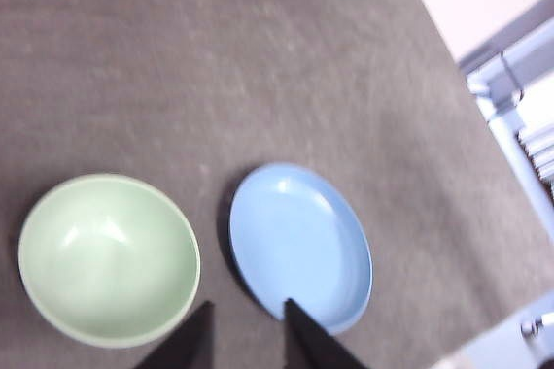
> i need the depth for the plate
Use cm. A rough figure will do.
51
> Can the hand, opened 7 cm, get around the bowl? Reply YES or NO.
NO
